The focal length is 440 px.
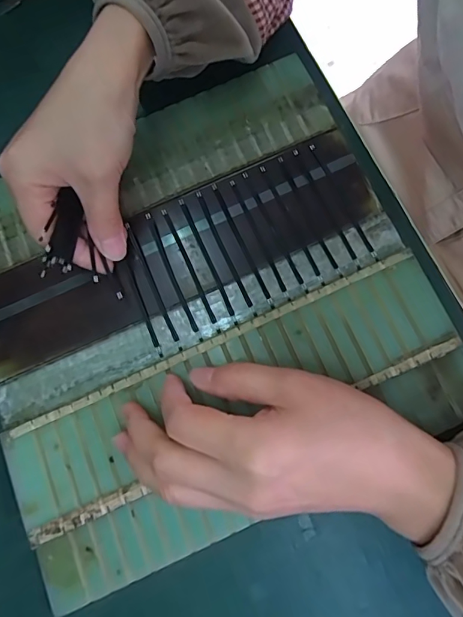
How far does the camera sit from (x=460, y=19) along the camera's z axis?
0.197m

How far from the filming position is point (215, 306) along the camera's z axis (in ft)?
0.919

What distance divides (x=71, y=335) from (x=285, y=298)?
0.135 meters

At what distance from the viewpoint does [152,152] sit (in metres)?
0.290

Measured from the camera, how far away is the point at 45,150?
0.714ft

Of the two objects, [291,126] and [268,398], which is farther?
[291,126]

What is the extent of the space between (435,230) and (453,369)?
0.464 ft

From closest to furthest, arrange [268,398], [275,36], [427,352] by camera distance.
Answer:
[268,398] < [427,352] < [275,36]

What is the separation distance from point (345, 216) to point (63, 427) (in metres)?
0.214

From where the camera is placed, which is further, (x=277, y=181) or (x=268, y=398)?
(x=277, y=181)

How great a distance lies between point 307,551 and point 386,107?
0.381 metres

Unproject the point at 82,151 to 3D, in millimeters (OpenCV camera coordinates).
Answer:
(-78, -85, 222)

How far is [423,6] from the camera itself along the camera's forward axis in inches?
9.23

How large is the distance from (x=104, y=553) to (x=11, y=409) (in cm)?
9.7

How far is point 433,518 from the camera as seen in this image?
0.720ft

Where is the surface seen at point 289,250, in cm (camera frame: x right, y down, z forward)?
(3.8, -4.0, 28.0)

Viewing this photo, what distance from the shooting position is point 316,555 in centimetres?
27.0

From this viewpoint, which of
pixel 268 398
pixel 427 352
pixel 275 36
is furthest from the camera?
pixel 275 36

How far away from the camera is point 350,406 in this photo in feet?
0.729

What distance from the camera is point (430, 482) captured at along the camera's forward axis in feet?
0.714

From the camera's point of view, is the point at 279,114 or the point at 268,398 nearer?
the point at 268,398

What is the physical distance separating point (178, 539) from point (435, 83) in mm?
319

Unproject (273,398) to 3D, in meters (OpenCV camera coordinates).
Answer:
(0.021, 0.041, 0.227)
